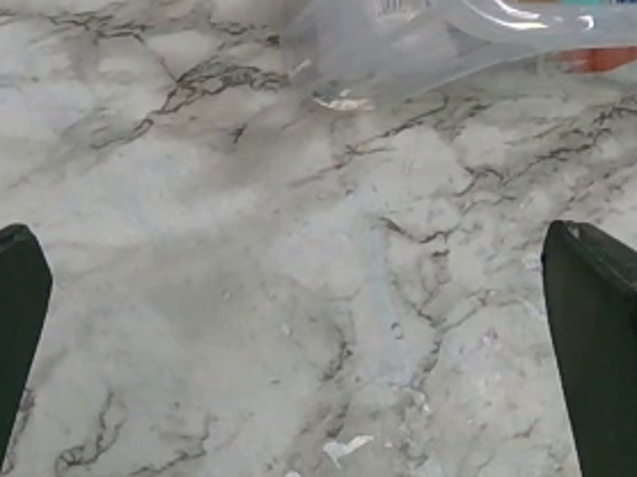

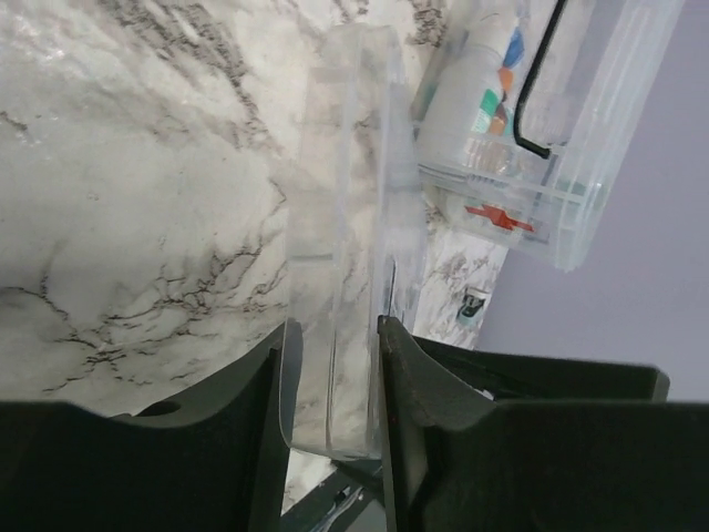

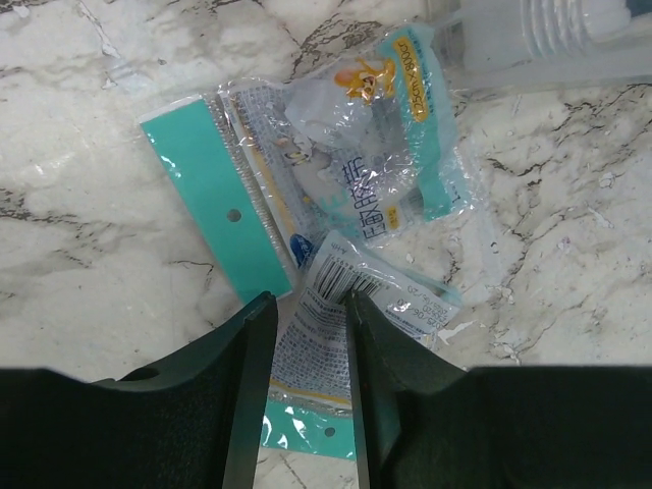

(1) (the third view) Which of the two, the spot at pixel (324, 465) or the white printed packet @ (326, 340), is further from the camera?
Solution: spot at pixel (324, 465)
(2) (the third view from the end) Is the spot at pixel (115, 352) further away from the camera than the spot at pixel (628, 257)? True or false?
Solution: True.
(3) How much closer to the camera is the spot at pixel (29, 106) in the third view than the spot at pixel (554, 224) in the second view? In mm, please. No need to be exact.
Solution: 150
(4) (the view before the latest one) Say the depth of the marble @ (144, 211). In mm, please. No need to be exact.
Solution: 151
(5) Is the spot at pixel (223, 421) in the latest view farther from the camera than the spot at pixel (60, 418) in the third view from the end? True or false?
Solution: False.
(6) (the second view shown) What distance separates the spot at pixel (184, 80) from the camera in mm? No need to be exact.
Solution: 147
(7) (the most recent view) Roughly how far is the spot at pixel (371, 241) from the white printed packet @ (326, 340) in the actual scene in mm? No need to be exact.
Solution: 41
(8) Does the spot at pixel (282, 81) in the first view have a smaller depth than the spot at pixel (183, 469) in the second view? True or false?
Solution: False.
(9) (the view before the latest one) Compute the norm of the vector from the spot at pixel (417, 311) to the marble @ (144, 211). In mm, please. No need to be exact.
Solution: 340
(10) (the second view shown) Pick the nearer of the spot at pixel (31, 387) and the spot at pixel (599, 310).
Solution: spot at pixel (31, 387)
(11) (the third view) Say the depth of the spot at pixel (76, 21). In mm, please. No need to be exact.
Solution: 117
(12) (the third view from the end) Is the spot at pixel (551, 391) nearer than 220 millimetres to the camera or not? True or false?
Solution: False.
